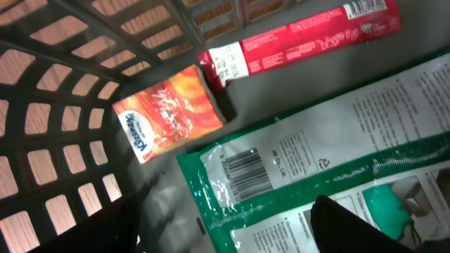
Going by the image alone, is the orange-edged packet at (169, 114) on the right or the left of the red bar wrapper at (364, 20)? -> left
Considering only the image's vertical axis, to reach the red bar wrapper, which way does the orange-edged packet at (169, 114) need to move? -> up
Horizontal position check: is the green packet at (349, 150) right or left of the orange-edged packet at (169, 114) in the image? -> right
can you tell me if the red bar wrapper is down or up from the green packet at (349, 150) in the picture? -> up
